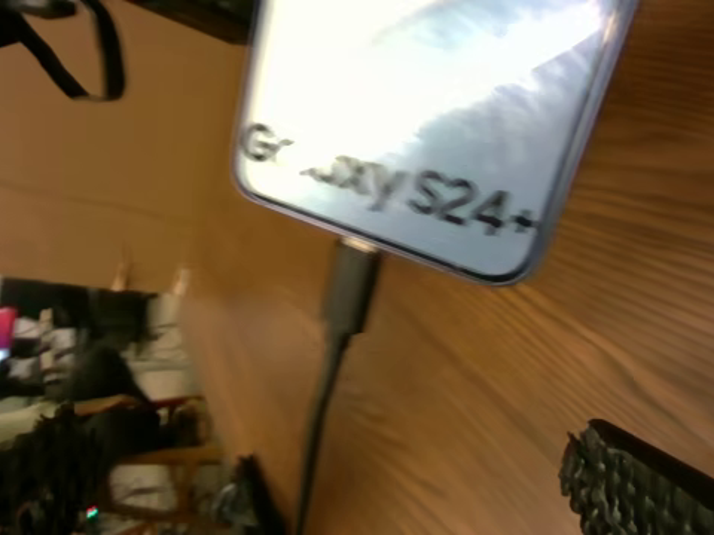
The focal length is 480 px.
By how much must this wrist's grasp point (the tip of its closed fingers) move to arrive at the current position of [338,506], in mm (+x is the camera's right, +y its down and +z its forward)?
(-15, 190, 357)

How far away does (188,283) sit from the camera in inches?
33.99

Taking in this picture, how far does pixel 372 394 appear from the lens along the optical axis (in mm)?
435

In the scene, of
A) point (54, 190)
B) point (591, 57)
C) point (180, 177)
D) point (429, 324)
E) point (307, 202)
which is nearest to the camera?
point (591, 57)

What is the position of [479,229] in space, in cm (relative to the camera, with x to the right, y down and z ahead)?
(2.3, -0.7, 9.3)

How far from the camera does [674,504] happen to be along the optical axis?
0.07 m

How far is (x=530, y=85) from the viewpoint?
0.283 ft

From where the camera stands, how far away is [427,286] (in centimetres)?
39.9

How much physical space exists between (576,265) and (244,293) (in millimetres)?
472

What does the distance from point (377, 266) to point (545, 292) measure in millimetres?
238

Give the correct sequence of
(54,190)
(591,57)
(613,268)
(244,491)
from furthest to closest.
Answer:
(54,190) → (244,491) → (613,268) → (591,57)

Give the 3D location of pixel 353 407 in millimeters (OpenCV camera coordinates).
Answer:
(-4, 132, 454)

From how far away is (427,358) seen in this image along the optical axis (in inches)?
15.32

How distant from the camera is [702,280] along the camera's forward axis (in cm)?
25.0

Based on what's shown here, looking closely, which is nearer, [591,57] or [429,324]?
[591,57]

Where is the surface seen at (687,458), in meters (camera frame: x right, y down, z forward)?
(0.166, 0.096, 0.244)

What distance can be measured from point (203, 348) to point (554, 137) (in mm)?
750

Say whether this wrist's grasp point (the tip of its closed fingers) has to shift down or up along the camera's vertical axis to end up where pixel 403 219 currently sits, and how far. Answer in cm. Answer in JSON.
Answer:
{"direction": "up", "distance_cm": 4.4}

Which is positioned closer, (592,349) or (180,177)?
(592,349)

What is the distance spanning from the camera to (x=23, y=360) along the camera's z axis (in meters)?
2.36

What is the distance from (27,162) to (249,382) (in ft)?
1.51

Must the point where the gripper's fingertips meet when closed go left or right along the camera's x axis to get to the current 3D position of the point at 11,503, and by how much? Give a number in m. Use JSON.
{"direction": "left", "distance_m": 0.047}

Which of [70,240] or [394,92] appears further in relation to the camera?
[70,240]

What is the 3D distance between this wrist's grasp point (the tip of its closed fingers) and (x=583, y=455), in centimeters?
4.7

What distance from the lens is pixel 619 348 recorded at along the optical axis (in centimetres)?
27.7

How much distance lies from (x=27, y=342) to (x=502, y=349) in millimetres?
2773

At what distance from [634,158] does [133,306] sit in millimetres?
3465
